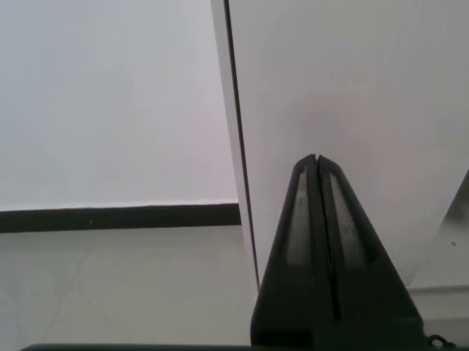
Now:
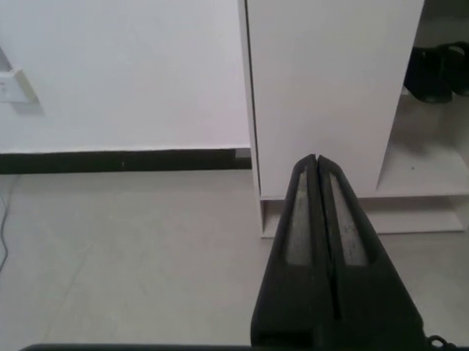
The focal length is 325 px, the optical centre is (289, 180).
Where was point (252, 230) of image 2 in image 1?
[247, 317]
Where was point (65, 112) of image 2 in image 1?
[12, 166]
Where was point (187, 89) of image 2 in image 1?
[163, 139]
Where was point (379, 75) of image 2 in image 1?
[433, 162]
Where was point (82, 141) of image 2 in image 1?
[38, 197]
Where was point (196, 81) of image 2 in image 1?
[175, 130]
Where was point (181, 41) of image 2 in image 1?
[152, 83]
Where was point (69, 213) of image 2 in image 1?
[19, 291]
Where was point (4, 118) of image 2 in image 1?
out of view
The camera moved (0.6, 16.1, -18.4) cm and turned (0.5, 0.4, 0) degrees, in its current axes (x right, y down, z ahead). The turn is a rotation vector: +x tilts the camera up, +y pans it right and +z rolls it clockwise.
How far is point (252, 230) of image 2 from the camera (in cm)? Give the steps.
Same point in image 1: (247, 317)
Lens distortion: small
With the camera's turn undone = (247, 317) rotated by (-0.5, -0.4, 0) degrees = (245, 320)
Parallax in y = 320 - 230 = 90 px
Pixels from centre = 320 - 180 = 140 px
Depth = (focal length · move down - pixels from centre · move ahead) / parallax = (325 · 16.1 - 140 · (-18.4)) / 90 = (5232.5 - (-2576)) / 90 = 7808.5 / 90 = 86.8 cm
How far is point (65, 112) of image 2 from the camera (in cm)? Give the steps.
Same point in image 1: (12, 166)
Lens distortion: small
With the camera's turn undone = (12, 166) rotated by (-0.5, -0.4, 0) degrees = (8, 169)
Parallax in x = 8 - 65 = -57 px
Pixels from centre = 8 - 289 = -281 px
Depth = (focal length · move right - pixels from centre · move ahead) / parallax = (325 · 0.6 - (-281) · (-18.4)) / (-57) = (195 - 5170.4) / (-57) = -4975.4 / (-57) = 87.3 cm
